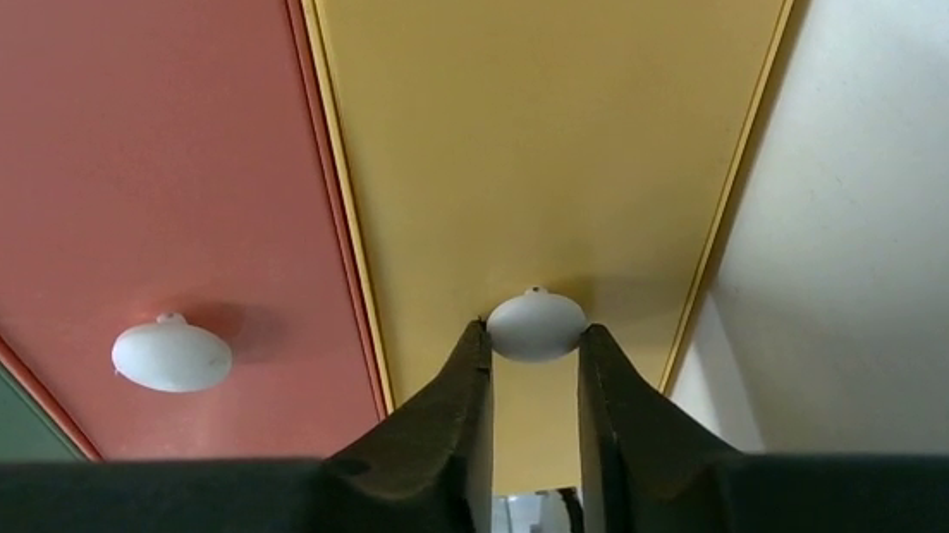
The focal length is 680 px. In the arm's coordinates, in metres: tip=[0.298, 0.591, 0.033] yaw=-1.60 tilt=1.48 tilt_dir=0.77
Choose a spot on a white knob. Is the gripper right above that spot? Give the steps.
White knob: at (167, 355)
Spot straight below the gripper: (539, 337)
Error right in the picture ≈ 0.010 m (measured in the arm's xy plane; from this camera angle, the point appears left of the landing spot)
Error up in the picture ≈ 0.001 m
Picture right, in the arm's axes = (cos(yaw), sin(yaw)) = (cos(-1.60), sin(-1.60)) = (-0.029, -1.000)
Picture up, in the arm's axes = (-sin(yaw), cos(yaw)) = (1.000, -0.029)
Move = error right * picture right + error up * picture up = 0.010 * (-0.029, -1.000) + 0.001 * (1.000, -0.029) = (0.001, -0.010) m
Target = tip + move = (0.298, 0.591) + (0.001, -0.010) = (0.299, 0.581) m
Length of the move = sqrt(0.001^2 + (-0.010)^2) = 0.010 m
Lined up (within 0.02 m)? 0.010 < 0.02, so yes
